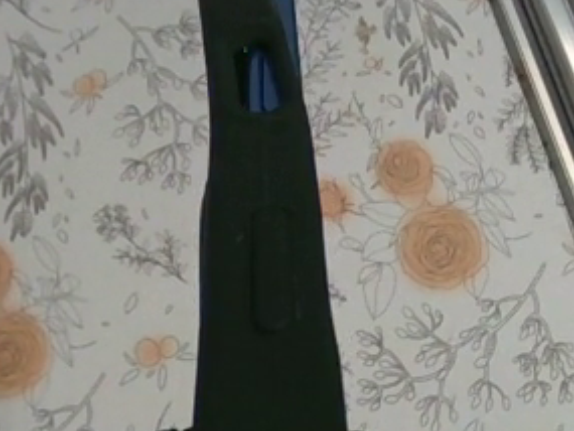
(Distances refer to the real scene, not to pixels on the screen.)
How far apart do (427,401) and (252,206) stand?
1.022ft

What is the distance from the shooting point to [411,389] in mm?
386

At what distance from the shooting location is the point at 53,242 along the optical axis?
0.41 m

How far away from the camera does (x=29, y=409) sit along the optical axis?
38.9 cm

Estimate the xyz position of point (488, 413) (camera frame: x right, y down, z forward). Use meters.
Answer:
(0.085, 0.084, 0.382)

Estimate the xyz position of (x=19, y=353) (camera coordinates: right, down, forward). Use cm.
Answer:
(-12.3, 6.3, 39.6)

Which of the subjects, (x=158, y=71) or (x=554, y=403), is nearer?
(x=554, y=403)

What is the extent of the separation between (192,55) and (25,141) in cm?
9.4

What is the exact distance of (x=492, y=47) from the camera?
1.412 ft

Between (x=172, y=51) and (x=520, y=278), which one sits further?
(x=172, y=51)

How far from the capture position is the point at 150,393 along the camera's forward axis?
1.276 ft

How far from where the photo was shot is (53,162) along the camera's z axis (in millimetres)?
422

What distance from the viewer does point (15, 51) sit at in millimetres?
440

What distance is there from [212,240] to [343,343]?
311 millimetres

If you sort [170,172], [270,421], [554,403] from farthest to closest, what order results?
1. [170,172]
2. [554,403]
3. [270,421]

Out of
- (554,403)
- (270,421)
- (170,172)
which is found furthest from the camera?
(170,172)

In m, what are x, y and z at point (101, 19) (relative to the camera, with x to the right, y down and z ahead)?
(-0.096, -0.102, 0.443)

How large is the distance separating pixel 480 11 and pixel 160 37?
0.531 feet

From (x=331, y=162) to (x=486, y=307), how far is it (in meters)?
0.10

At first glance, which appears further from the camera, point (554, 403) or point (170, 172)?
point (170, 172)

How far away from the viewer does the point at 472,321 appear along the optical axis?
0.39m

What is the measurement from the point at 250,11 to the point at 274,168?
44 mm

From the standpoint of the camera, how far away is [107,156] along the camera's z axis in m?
0.42
